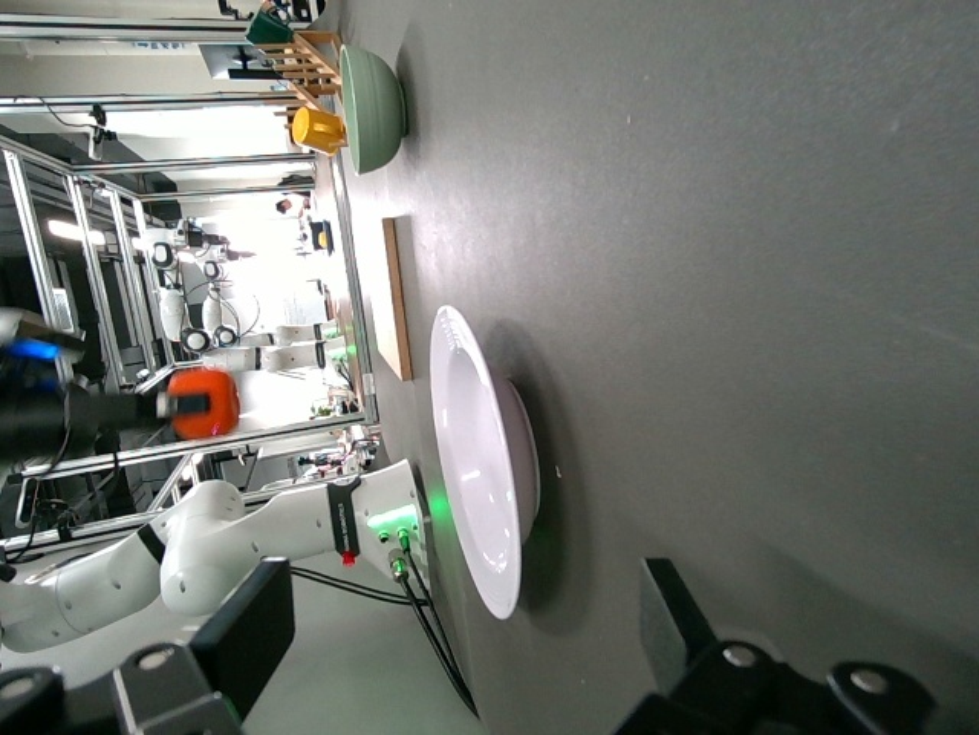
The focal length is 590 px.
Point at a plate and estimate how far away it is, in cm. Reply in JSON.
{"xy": [487, 460], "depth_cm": 46.5}
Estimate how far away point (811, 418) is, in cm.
15.8
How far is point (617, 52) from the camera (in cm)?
22.3
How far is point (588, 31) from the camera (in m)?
0.241
